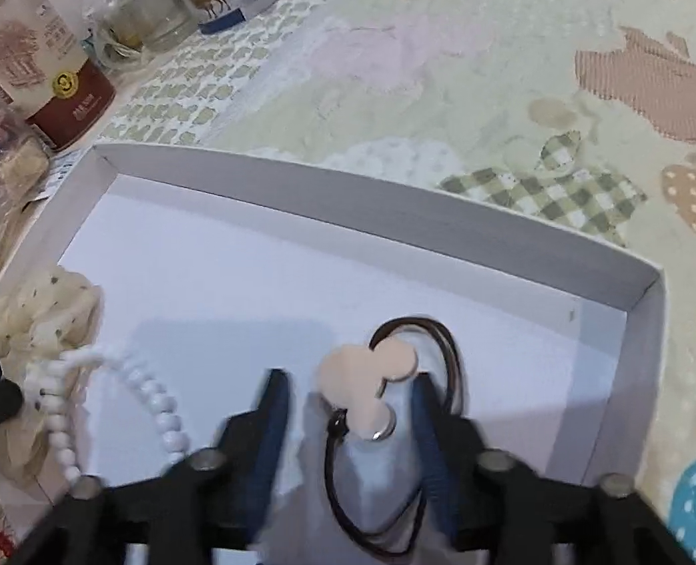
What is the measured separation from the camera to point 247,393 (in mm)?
155

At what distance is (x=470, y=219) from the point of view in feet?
0.451

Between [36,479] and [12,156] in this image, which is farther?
[12,156]

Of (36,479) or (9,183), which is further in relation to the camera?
(9,183)

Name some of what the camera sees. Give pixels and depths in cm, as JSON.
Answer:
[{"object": "cream charm", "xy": [364, 382], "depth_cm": 13.9}]

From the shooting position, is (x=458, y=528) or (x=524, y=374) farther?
(x=524, y=374)

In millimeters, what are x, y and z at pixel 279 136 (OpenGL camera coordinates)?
(-40, 87, -230)

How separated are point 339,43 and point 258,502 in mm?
297

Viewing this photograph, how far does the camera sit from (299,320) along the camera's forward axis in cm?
16.4

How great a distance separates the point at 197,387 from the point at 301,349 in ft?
0.164

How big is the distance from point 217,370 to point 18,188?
0.316 meters

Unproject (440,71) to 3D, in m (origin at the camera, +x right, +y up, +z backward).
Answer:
(0.056, 0.128, -0.221)

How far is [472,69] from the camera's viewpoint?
0.705ft

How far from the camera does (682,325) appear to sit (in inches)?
4.69

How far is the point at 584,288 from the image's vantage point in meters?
0.131

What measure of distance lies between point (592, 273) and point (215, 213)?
0.594 feet

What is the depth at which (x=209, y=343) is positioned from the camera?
171 mm

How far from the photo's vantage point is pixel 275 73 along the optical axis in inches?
10.58
